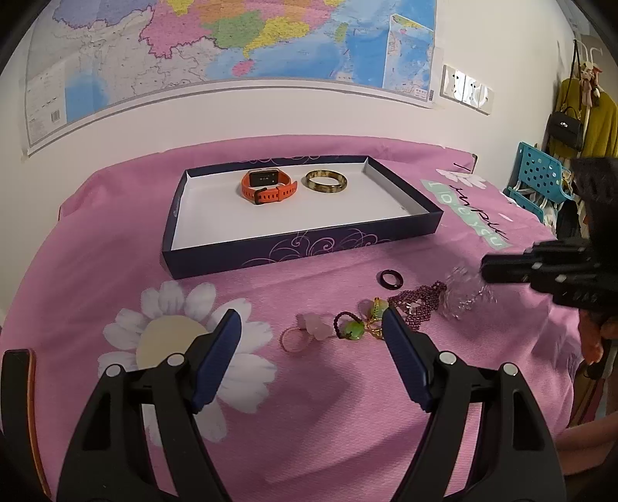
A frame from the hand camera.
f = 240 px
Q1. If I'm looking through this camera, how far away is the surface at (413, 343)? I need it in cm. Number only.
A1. 8.3

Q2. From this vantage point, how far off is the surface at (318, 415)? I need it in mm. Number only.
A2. 115

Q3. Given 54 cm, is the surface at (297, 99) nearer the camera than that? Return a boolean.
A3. true

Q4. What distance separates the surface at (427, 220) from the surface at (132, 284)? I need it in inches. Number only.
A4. 12.4

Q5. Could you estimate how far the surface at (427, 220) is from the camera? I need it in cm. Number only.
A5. 24.8

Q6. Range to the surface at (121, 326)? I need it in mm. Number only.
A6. 137

